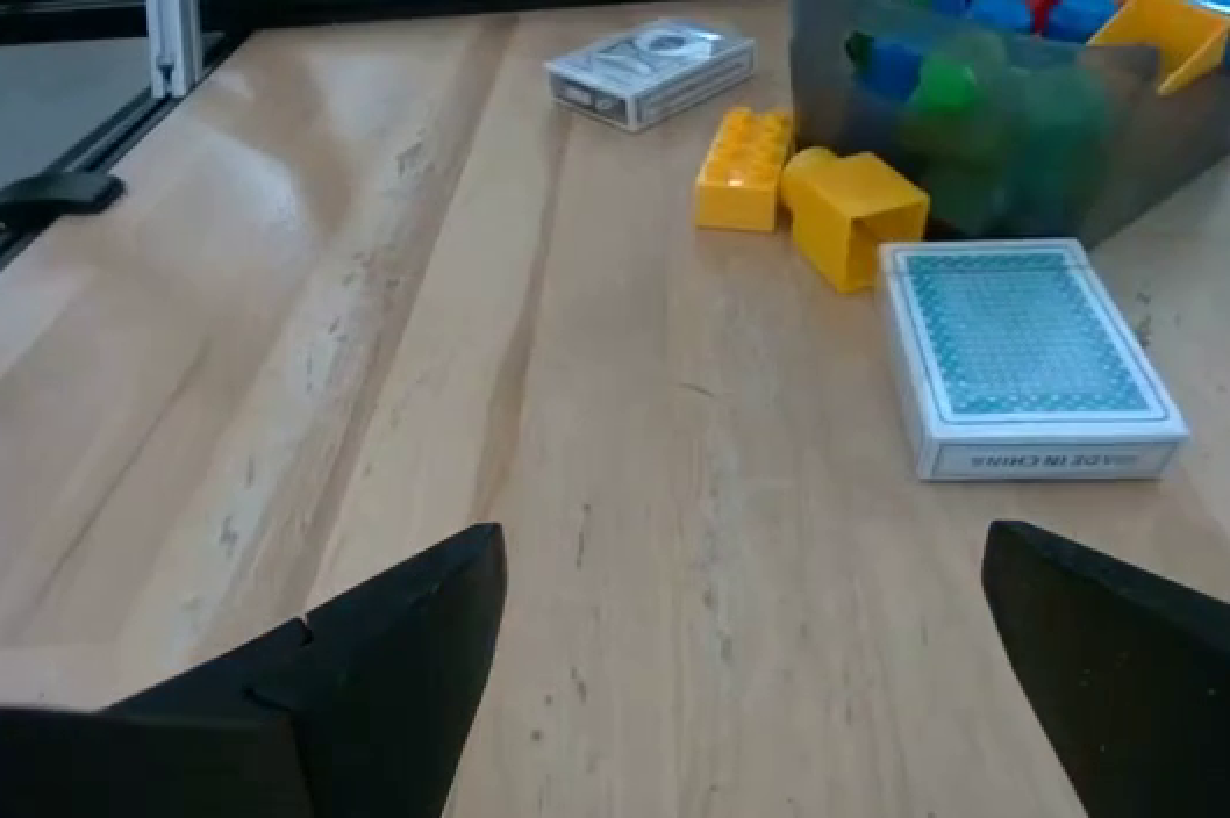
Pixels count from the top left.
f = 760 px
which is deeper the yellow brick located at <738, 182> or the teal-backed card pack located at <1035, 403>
yellow brick
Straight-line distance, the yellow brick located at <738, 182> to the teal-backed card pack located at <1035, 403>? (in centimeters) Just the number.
14.4
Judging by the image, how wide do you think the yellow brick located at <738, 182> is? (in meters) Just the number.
0.029
